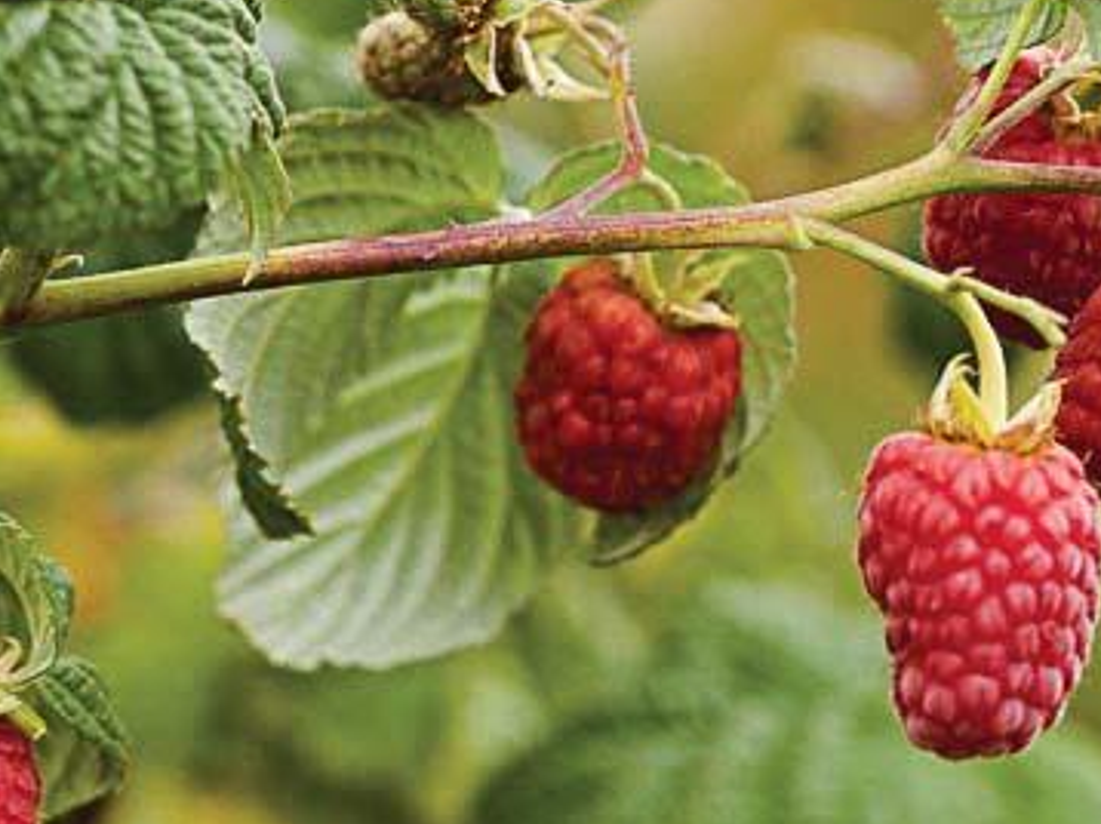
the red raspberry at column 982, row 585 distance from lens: 0.273 m.
